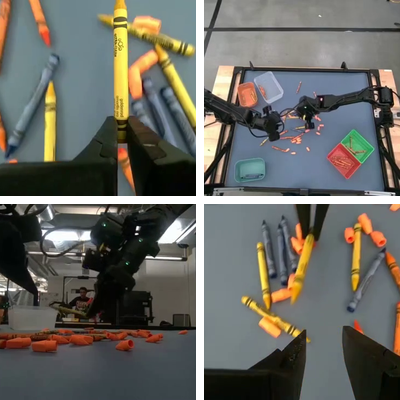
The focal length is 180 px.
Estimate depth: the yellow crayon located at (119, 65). 10.3 centimeters
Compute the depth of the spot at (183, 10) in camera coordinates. 16.9 centimeters
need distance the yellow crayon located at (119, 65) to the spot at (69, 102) 6.4 centimeters
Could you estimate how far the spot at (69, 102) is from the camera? 15.1 centimeters
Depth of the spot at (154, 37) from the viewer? 15.7 centimeters
